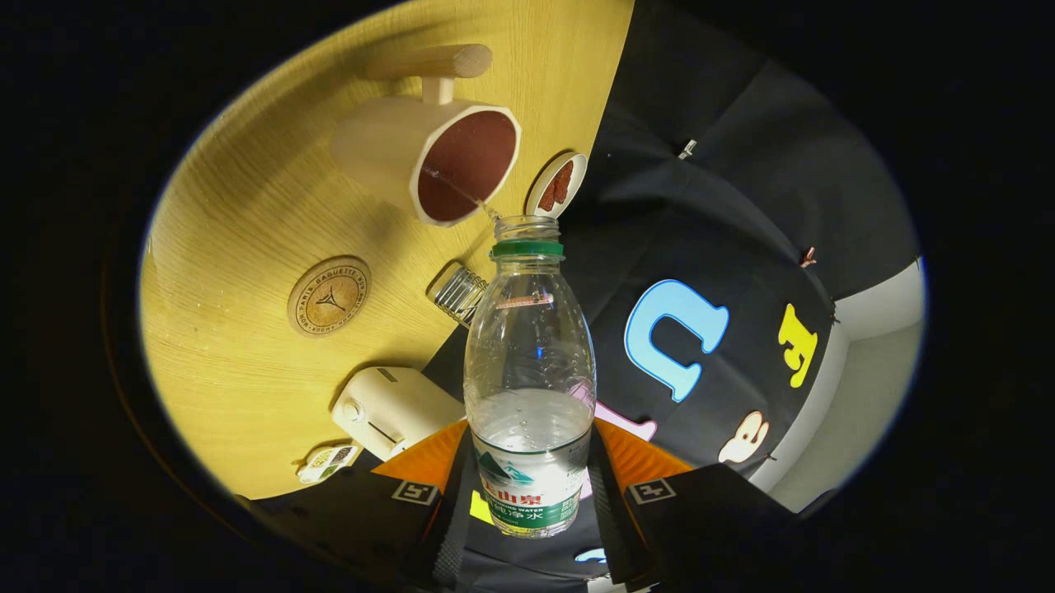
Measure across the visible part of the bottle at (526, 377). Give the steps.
Actual span ≈ 5.3 cm
Endpoints: (464, 377), (595, 377)
Apparent span = 595 - 464 = 131 px
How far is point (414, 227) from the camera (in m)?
0.265
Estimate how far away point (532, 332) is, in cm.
9.7
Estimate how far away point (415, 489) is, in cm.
6.3
